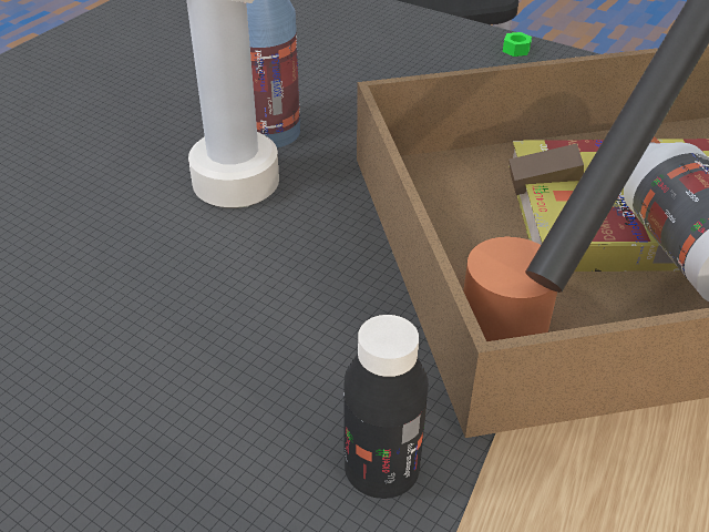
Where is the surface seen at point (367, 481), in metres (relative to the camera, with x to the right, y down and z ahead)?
(0.007, 0.120, 0.459)

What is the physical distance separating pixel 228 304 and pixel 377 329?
0.645 ft

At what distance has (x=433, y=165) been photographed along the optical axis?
0.70 m

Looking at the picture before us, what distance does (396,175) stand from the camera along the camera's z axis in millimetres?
579

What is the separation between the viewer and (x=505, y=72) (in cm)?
68.3

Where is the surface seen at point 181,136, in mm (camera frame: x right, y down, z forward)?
(-158, -118, 745)

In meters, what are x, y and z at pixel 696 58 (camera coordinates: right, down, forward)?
(0.211, -0.128, 0.521)

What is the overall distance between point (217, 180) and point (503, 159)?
24.6cm

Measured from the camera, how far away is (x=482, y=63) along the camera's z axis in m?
0.85

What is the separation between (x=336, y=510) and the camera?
18.13 inches

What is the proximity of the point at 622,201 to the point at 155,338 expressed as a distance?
14.00 inches

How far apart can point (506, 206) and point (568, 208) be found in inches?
6.05

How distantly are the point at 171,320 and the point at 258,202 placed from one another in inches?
5.62

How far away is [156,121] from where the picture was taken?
765mm

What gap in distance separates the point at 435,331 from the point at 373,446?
0.12m

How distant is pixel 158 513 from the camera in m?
0.46

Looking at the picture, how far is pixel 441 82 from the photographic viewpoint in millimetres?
676

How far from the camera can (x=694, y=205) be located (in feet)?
1.74
